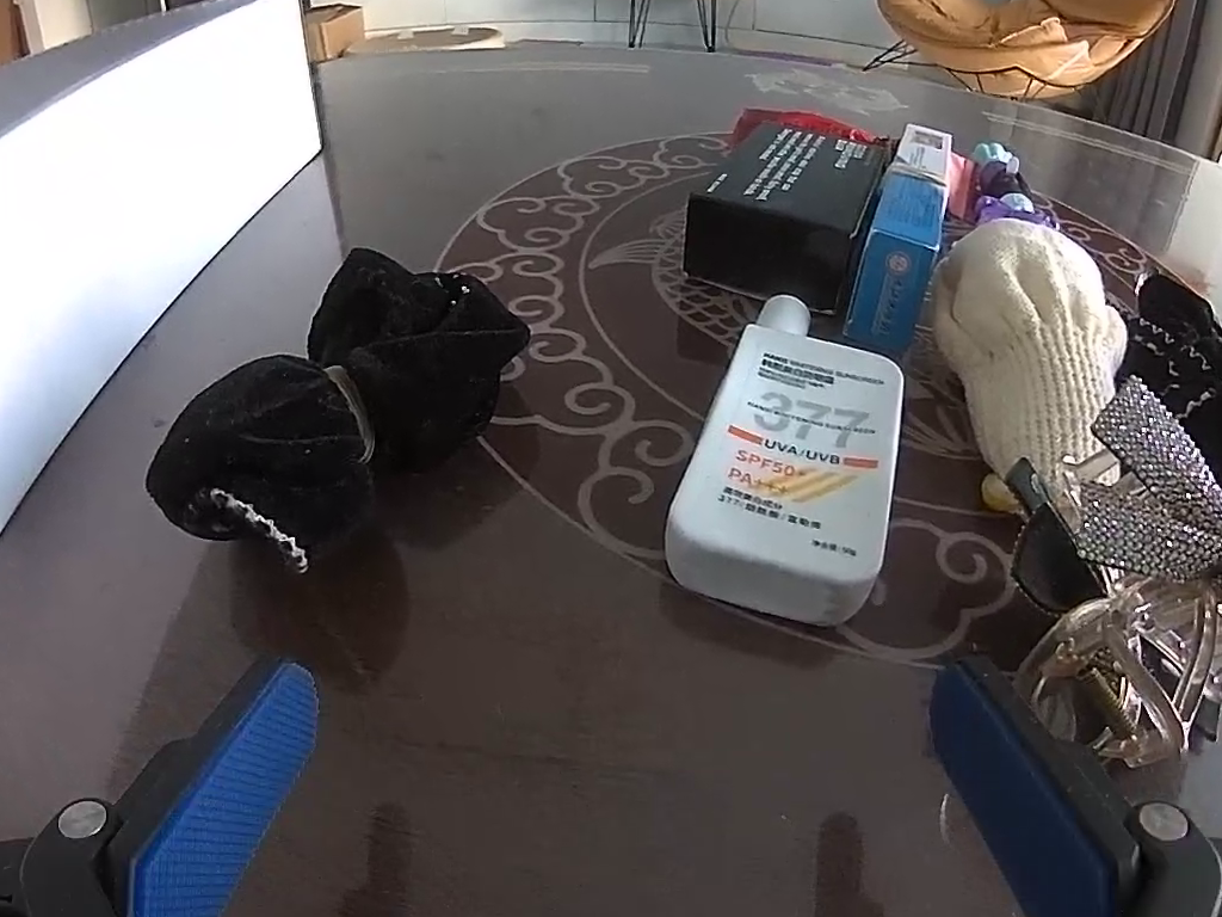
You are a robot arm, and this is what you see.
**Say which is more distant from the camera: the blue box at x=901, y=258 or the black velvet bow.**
The blue box is deeper.

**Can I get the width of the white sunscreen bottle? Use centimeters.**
Around 4.7 cm across.

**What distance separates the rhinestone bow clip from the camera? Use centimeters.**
It's about 10.8 cm away.

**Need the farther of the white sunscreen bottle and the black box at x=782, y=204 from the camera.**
The black box is the farther one.

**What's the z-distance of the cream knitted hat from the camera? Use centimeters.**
The depth is 18.5 cm.

